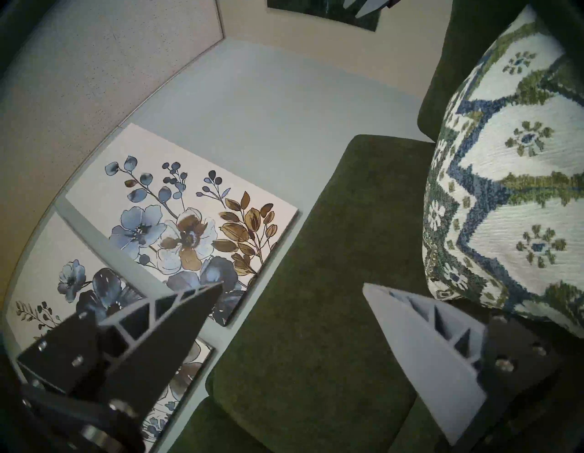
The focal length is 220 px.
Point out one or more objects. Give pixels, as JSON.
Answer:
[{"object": "cushion", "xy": [518, 177]}]

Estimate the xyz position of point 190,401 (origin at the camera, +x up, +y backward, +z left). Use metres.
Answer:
(-0.685, -0.759, 0.398)

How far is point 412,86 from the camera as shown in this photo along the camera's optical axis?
1.36 m

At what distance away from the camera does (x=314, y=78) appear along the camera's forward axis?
147.6cm

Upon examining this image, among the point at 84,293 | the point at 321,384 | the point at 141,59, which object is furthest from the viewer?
the point at 141,59

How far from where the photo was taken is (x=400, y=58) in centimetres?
125.2

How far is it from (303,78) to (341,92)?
29.2 cm

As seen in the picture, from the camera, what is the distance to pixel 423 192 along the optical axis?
1.923 feet

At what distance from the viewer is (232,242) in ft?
3.23

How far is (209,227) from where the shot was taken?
3.314ft

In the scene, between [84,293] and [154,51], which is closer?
[84,293]

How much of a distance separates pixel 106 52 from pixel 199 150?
0.89m

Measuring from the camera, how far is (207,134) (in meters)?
1.26

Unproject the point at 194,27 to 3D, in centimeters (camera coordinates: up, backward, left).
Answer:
(156.2, -142.5, 75.5)

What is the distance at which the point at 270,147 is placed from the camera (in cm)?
122.8

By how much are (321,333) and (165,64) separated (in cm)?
198.6

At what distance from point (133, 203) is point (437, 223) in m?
1.26

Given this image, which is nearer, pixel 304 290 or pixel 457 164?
pixel 457 164
